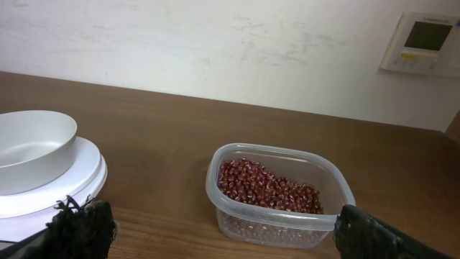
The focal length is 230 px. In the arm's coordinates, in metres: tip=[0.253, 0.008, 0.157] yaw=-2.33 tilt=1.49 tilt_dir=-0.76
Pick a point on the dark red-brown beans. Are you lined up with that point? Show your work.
Dark red-brown beans: pixel (269, 185)
Going straight down, the gripper lands: below the picture
Gap right in the picture ≈ 0.060 m
Gap up in the picture ≈ 0.144 m
Picture right, in the arm's axes = (cos(yaw), sin(yaw)) = (cos(-2.33), sin(-2.33)) = (-0.688, -0.725)
Picture up, in the arm's axes = (-sin(yaw), cos(yaw)) = (0.725, -0.688)
Move = gap right · picture right + gap up · picture up = 0.060 · (-0.688, -0.725) + 0.144 · (0.725, -0.688) = (0.063, -0.143) m
New position = tip + move = (0.253, 0.008) + (0.063, -0.143) = (0.316, -0.135) m
Length of the move = √(0.063² + (-0.143)²) = 0.156 m
Lined up (within 0.02 m)? 0.156 ≥ 0.02, so no
